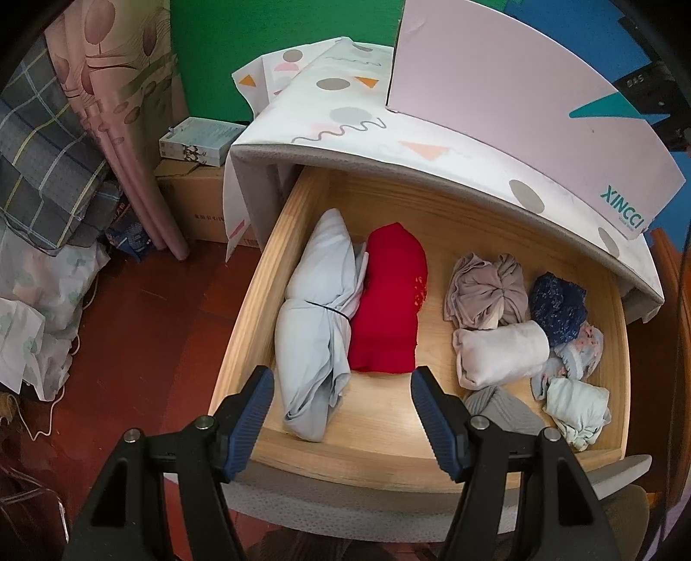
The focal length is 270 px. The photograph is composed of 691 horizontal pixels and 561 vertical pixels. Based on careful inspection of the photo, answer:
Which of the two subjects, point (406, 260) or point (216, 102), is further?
point (216, 102)

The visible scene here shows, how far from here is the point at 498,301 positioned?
21.7 cm

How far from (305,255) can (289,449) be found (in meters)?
0.15

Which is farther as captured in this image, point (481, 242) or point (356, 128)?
point (481, 242)

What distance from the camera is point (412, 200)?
0.976 feet

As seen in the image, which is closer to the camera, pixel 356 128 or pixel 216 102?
pixel 356 128

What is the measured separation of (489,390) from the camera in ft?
0.59

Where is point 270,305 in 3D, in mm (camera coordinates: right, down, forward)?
(-50, 6, 182)

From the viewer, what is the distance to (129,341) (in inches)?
20.02

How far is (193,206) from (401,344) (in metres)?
0.53

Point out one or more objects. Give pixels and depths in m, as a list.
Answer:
- wooden drawer (241, 332): 0.158 m
- white box (518, 108): 0.116 m
- red roll (389, 302): 0.208 m

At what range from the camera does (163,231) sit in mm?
469

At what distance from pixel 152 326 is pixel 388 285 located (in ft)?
1.97

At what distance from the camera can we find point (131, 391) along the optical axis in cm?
46.2

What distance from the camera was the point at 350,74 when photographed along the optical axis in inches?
7.81

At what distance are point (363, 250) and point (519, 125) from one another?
0.17 m

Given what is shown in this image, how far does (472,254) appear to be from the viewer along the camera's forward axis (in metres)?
0.24

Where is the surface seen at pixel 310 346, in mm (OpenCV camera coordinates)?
(-22, 35, 182)
